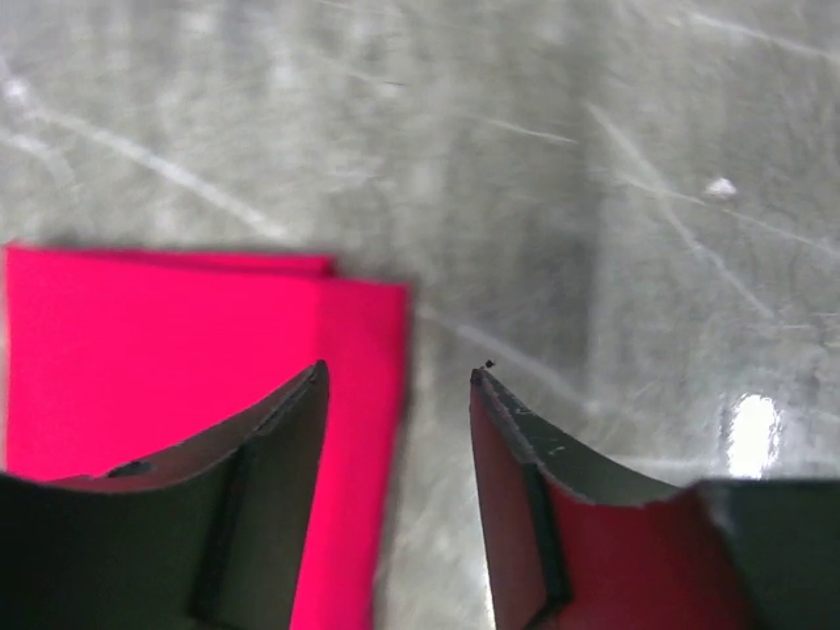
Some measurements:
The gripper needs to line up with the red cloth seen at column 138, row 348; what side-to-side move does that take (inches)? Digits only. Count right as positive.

-4.8

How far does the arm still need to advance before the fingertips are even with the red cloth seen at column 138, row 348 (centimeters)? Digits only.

5.5

